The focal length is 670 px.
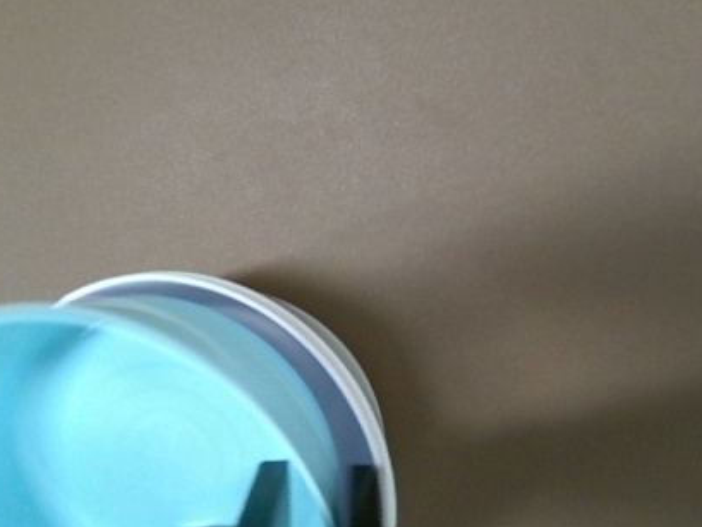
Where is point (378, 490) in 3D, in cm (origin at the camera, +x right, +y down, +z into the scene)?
(0.6, 5.0, 14.5)

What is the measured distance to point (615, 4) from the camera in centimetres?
18.7

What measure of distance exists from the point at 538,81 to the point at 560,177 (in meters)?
0.029

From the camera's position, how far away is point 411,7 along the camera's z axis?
199 millimetres

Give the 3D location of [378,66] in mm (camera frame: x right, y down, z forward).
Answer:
(8, -60, 203)

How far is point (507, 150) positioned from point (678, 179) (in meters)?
0.049

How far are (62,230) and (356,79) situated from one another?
11.4cm

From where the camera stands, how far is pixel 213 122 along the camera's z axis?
215 millimetres

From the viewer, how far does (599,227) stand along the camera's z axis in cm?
19.4

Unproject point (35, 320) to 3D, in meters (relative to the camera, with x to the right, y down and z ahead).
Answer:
(-0.081, 0.015, 0.172)

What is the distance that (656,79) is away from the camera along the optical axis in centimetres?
18.7

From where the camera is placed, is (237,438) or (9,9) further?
(9,9)

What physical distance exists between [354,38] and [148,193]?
0.084 meters

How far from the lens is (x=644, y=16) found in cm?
18.6

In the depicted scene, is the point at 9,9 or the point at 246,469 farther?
the point at 9,9

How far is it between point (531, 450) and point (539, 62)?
0.385ft

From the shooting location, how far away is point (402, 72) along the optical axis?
0.201m

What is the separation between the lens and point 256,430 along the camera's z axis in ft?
0.617

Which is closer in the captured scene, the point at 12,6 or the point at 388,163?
the point at 388,163

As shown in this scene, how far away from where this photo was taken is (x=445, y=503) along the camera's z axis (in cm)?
21.1

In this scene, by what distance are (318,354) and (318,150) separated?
0.067 metres
